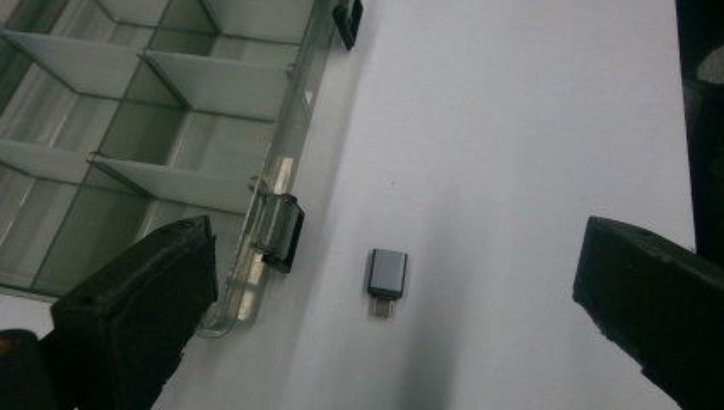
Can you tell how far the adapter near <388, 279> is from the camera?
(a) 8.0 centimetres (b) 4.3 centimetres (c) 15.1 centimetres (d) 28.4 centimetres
(c) 15.1 centimetres
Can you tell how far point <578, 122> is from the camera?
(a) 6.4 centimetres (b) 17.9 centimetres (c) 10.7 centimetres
(b) 17.9 centimetres
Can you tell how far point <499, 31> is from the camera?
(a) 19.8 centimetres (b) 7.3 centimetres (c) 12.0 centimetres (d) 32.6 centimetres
(a) 19.8 centimetres
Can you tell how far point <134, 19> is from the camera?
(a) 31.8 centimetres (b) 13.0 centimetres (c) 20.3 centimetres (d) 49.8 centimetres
(c) 20.3 centimetres
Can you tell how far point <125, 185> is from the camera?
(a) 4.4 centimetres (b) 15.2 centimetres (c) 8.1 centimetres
(b) 15.2 centimetres
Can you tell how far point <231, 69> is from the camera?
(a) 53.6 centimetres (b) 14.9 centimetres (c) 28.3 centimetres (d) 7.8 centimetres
(b) 14.9 centimetres
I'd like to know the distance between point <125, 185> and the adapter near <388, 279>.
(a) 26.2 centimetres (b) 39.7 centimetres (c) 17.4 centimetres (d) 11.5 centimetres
(d) 11.5 centimetres
